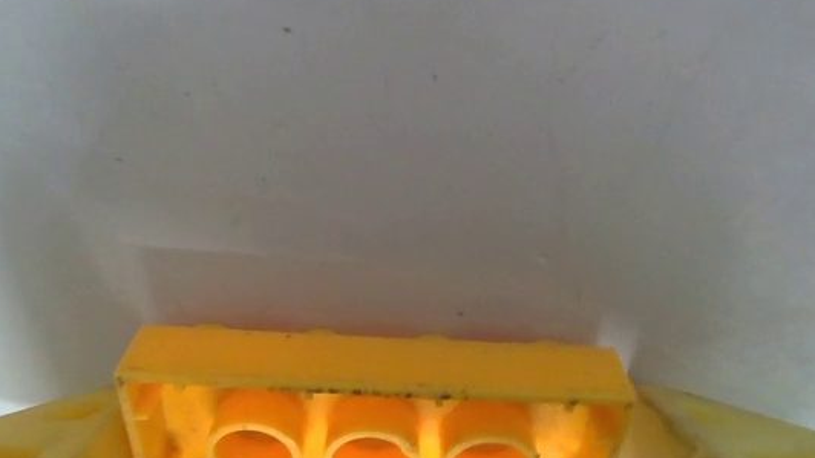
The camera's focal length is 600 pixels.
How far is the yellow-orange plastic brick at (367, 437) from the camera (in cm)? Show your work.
Actual size ~ 6.3 cm
Edges: (128, 426), (616, 449)
Size in the image = sqrt((616 - 128)**2 + (449 - 426)**2) = 489 px
Distance = focal length * actual size / size in the image = 600 * 6.3 / 489 = 7.7 cm
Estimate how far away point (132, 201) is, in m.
0.075
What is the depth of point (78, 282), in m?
0.081
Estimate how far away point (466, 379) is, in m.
0.076
